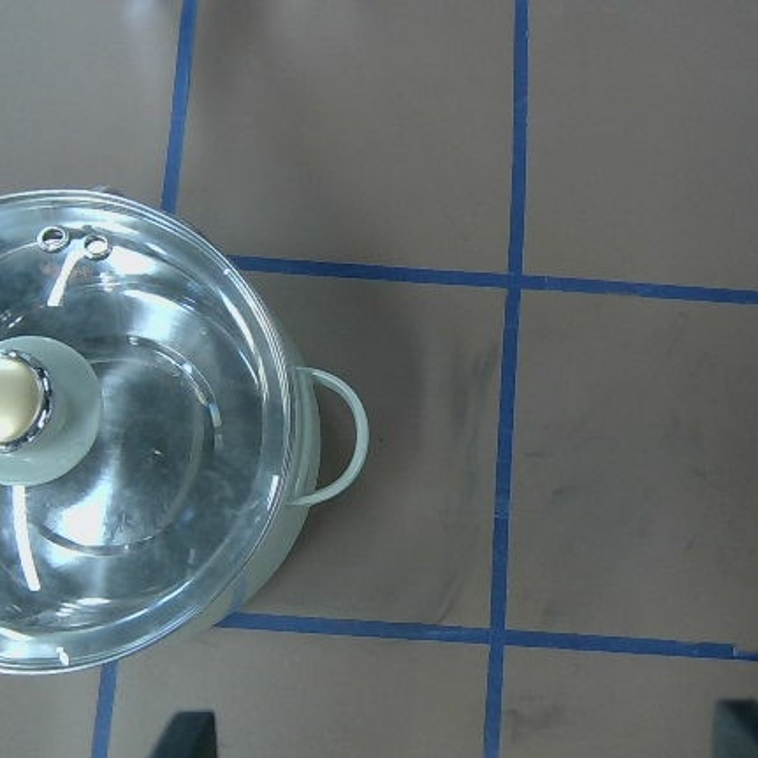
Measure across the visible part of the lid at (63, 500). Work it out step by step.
Physical size ≈ 24.2 cm
Opposite edges: (63, 192), (63, 669)
Size in pixels = 669 − 192 = 477 px
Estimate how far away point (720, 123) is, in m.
0.578
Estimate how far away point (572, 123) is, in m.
0.576
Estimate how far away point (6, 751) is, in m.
0.507
